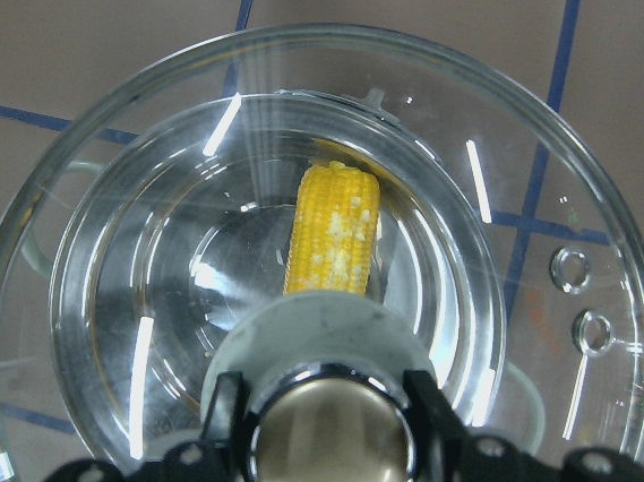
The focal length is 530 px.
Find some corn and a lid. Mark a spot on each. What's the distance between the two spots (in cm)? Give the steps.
Corn: pixel (338, 198), depth ≈ 30.6 cm
Lid: pixel (177, 273), depth ≈ 29.0 cm
Offset in the image plane ≈ 10.0 cm
Depth offset = 30.6 - 29.0 = 1.6 cm
Straight-line distance = √(offset in the image plane² + depth offset²) = √(10.0² + 1.6²) = 10.1 cm
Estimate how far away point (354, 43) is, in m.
0.185
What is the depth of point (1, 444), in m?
0.185
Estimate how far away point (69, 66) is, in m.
0.416
